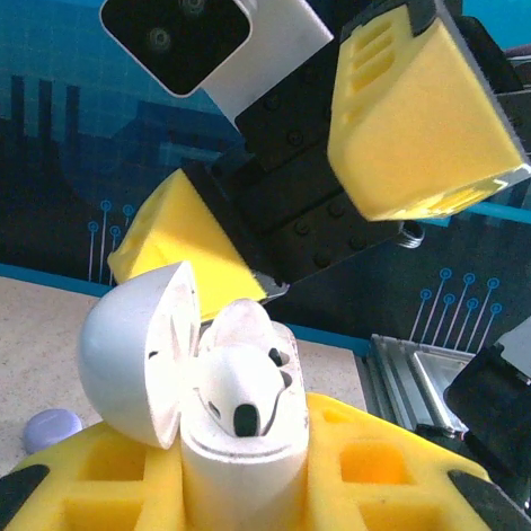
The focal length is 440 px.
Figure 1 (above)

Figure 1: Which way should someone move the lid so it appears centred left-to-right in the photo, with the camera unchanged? right
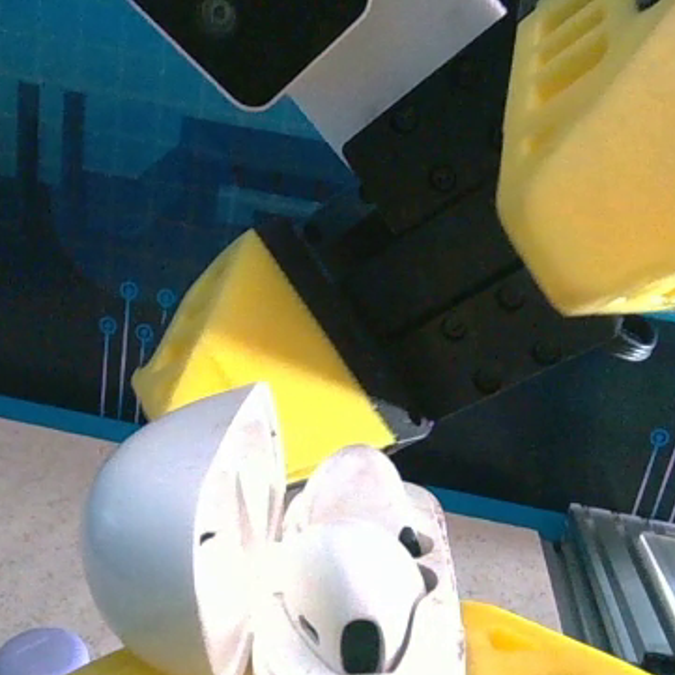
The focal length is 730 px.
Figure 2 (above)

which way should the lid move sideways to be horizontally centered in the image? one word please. right
